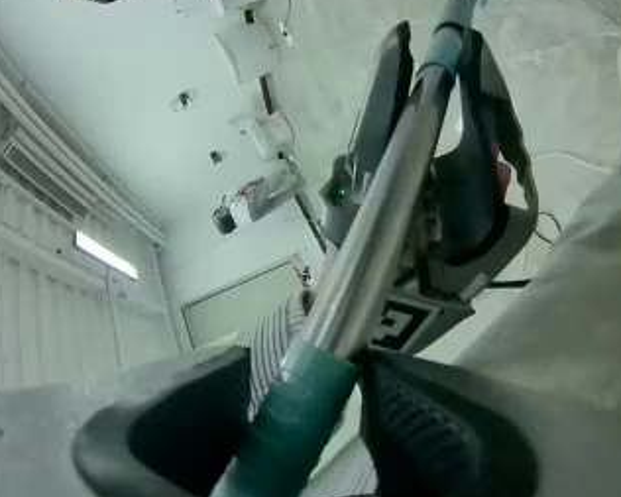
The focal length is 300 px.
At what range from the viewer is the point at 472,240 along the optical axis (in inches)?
5.64

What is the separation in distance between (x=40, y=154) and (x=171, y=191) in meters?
2.298

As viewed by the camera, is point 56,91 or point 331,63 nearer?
point 331,63

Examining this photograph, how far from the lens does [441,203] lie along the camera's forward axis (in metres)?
0.167

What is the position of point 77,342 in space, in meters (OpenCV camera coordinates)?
(-2.357, 1.041, 2.560)

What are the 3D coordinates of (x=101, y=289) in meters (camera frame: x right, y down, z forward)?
(-2.554, 0.575, 3.220)

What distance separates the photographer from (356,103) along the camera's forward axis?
166.1 centimetres

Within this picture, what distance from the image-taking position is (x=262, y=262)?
201.53 inches

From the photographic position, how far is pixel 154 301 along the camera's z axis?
4349mm

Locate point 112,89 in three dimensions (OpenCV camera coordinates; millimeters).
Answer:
(-2322, -1790, 2743)

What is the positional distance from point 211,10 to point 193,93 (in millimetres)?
1199

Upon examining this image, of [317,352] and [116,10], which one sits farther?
[116,10]

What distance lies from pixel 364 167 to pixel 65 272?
3.620m

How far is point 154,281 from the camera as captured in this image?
4.620 meters

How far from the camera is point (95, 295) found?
3.163 m

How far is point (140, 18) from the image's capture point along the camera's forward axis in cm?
221.7

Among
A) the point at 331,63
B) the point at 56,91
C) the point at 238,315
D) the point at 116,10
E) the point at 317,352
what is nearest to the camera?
the point at 317,352

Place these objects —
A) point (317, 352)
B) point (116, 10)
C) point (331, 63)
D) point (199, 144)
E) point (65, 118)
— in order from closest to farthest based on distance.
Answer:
point (317, 352), point (331, 63), point (116, 10), point (65, 118), point (199, 144)

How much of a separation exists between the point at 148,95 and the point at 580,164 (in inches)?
156.92

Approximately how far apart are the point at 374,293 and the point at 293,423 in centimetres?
4.9

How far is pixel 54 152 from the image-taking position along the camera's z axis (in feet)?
8.533

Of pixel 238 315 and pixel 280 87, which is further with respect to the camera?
pixel 238 315

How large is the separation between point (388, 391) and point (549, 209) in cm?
98.2
